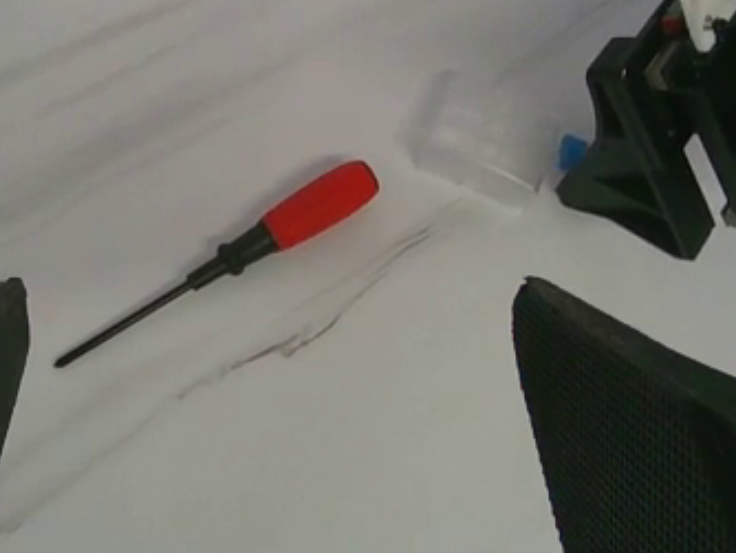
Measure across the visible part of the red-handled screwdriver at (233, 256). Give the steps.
True span ≈ 16.5 cm
Edge pixels: (56, 363), (372, 174)
Span in the image = √((372 − 56)² + (363 − 174)²) = 368 px
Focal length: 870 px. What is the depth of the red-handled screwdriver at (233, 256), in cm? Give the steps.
Depth = focal length × true span / span in the image = 870 × 16.5 / 368 = 39.0 cm
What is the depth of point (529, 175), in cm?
43.1
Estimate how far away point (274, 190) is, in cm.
41.8
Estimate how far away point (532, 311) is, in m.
0.138
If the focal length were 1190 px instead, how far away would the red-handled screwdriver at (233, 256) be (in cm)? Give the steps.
Depth = focal length × true span / span in the image = 1190 × 16.5 / 368 = 53.4 cm
